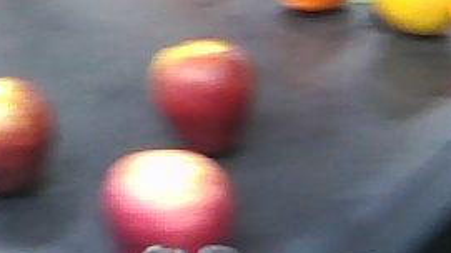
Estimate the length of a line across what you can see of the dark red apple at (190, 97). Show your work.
Physical size: about 7.4 cm
Edge pixels: (152, 97), (252, 97)
Size in the image = 252 - 152 = 100 px
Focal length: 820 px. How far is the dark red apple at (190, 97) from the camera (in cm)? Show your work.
Distance from the camera = focal length * physical size / size in the image = 820 * 7.4 / 100 = 60.7 cm
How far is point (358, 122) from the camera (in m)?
0.67
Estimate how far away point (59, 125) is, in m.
0.69
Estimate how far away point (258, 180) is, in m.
0.60
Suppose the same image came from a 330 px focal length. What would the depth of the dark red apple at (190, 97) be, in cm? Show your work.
Distance from the camera = focal length * physical size / size in the image = 330 * 7.4 / 100 = 24.4 cm
